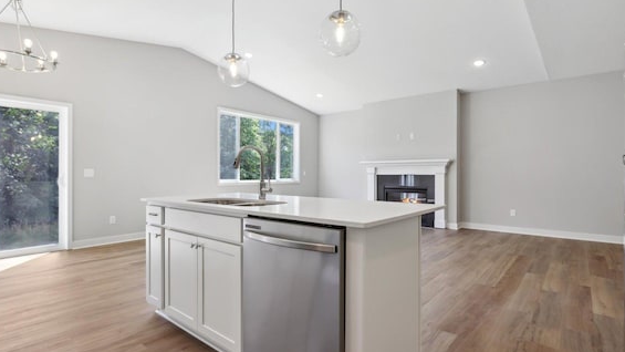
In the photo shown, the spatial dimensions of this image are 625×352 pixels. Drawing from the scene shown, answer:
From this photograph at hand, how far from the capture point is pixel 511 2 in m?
3.75

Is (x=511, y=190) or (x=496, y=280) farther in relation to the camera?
(x=511, y=190)

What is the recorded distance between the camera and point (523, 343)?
2126 mm

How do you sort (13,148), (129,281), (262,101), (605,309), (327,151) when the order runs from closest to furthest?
1. (605,309)
2. (129,281)
3. (13,148)
4. (262,101)
5. (327,151)

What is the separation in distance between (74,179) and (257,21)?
11.0ft

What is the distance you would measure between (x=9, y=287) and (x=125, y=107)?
2.87 m

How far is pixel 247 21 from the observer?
4715 mm

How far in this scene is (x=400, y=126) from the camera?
6.91 metres

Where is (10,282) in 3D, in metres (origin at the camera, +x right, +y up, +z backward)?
(-2.96, -1.04, -3.20)

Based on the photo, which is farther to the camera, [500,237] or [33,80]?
[500,237]

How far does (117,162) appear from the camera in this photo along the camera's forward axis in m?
4.98

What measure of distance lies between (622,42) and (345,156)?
5.16 m

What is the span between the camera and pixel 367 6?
4.10 metres

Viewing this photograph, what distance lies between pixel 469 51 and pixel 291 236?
4.59 m

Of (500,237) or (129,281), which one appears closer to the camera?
(129,281)

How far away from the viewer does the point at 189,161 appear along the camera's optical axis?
587cm

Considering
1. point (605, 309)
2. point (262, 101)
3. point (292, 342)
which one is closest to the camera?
point (292, 342)

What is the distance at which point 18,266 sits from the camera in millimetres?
3753

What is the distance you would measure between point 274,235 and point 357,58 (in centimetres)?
457

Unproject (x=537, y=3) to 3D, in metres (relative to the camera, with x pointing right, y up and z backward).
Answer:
(2.21, 1.70, -3.34)

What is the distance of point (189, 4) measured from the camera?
13.7 ft

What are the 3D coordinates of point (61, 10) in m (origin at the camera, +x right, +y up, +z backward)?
(-2.98, 1.96, -3.89)

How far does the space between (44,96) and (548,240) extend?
748cm
